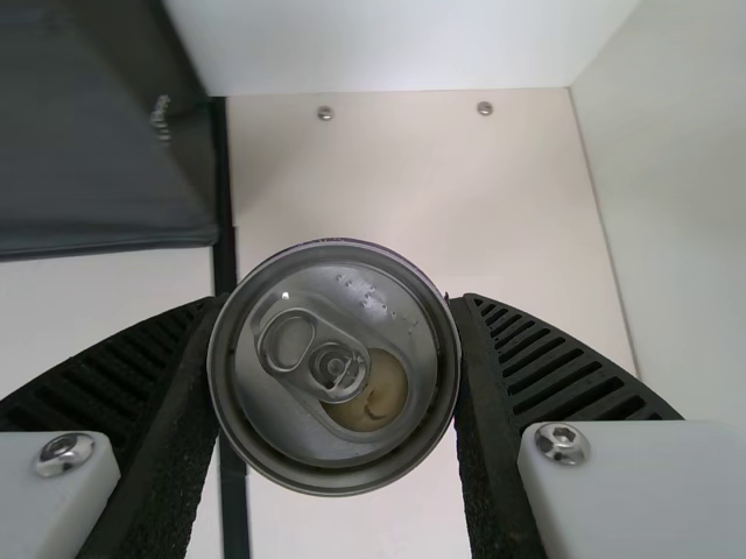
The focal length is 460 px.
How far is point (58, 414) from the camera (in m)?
0.07
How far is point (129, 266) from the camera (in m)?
0.33
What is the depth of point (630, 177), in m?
0.35
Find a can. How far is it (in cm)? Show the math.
Location: (335, 354)
Edges: (333, 239), (333, 495)
Span in the image = 495 - 239 = 256 px
Actual span ≈ 5.4 cm
Distance = focal length × actual span / span in the image = 460 × 5.4 / 256 = 9.7 cm
